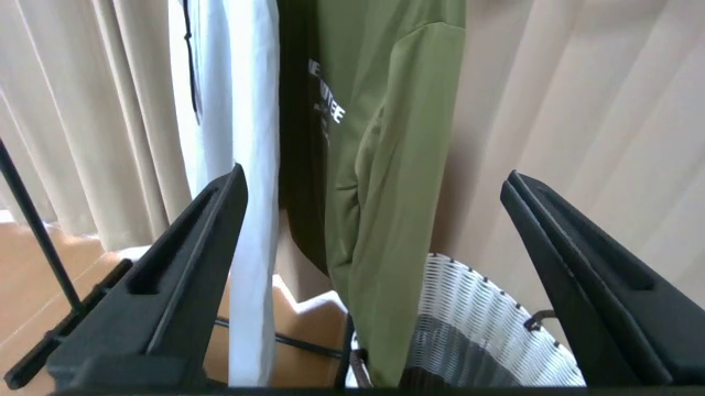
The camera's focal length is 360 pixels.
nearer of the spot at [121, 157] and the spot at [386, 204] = the spot at [386, 204]
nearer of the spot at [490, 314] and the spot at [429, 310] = the spot at [490, 314]
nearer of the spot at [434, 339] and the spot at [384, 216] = the spot at [384, 216]
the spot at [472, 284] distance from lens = 66.5 centimetres
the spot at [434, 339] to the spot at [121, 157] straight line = 86.2 centimetres
